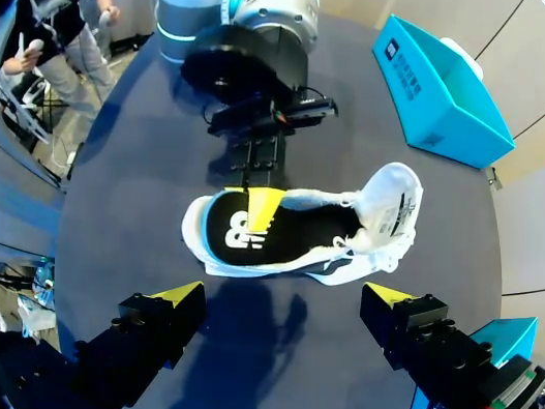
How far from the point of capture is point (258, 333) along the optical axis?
0.242 meters

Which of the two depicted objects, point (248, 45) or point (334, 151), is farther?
point (334, 151)

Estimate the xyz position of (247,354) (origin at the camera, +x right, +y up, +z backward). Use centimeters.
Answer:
(-3.5, -19.2, -23.1)

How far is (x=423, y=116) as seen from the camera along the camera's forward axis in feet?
1.014

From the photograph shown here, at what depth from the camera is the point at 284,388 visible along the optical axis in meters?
0.217

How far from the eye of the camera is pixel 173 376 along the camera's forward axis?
20.6 cm

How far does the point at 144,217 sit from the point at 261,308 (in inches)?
7.98

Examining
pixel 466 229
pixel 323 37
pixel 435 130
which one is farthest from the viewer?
pixel 323 37

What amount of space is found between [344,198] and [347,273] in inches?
4.06

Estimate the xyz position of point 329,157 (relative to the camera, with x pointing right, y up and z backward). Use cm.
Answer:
(8.9, 7.4, -32.9)

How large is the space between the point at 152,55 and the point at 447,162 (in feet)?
2.445

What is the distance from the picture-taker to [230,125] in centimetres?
19.4

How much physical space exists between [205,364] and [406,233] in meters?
0.280

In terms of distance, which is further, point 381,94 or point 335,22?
point 335,22

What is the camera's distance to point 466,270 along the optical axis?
0.292 metres

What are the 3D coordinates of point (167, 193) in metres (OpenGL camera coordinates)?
(-0.152, 0.017, -0.287)

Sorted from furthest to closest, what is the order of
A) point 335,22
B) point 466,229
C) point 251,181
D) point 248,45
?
point 335,22
point 466,229
point 251,181
point 248,45

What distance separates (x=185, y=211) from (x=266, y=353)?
217mm

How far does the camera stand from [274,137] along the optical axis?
0.562 ft

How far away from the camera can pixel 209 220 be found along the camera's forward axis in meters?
0.154

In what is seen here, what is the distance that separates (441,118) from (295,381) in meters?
0.469

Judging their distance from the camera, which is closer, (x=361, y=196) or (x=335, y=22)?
(x=361, y=196)

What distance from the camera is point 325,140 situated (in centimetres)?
34.0
